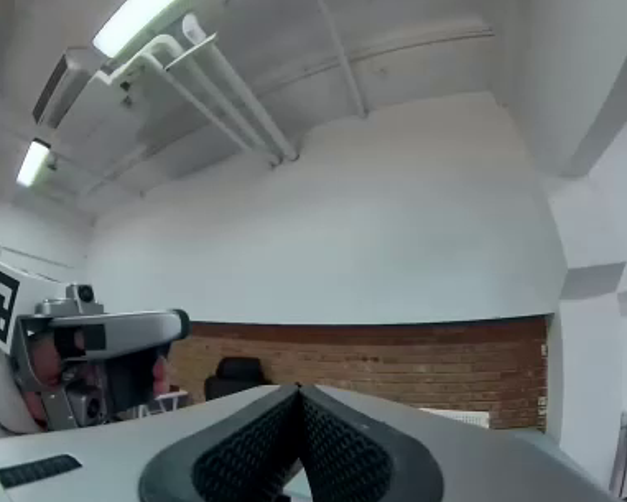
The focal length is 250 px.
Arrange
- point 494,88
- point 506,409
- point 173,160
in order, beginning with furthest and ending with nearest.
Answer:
point 173,160 > point 494,88 > point 506,409

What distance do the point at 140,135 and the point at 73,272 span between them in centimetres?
248.7

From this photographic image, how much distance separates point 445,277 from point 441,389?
649mm

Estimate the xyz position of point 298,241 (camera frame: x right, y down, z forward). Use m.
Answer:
(-0.100, -0.068, 1.678)

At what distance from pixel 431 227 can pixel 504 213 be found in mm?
442

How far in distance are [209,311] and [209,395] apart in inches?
24.76

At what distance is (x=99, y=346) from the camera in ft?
0.384

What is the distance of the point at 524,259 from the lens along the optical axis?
3.717 feet

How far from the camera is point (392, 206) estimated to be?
150.4 centimetres

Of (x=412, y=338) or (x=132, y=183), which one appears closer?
(x=412, y=338)

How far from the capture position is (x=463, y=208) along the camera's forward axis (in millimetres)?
1341

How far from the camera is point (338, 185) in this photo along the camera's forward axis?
1.688 m

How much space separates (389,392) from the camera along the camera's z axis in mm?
1322

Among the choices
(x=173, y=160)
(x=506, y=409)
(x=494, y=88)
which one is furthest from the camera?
(x=173, y=160)

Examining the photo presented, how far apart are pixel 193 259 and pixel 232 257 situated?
457 mm

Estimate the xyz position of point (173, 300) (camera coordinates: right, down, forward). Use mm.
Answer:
(-1241, 435, 1977)

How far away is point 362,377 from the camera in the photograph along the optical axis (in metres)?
1.399

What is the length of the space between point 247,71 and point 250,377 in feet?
6.941

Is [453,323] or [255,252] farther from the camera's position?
[255,252]

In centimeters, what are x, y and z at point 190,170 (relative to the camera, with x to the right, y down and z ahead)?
(-128.7, -86.0, 236.2)

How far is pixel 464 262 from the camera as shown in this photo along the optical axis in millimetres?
1259

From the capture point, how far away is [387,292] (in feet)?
4.502

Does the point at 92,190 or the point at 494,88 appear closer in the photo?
the point at 494,88
